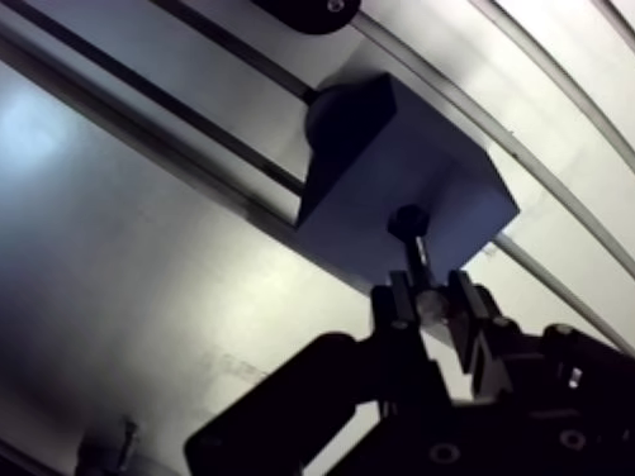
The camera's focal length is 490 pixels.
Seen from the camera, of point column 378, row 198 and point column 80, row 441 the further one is point column 80, row 441.
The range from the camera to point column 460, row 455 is 7.9 cm.
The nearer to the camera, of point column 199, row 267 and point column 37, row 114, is point column 37, row 114.
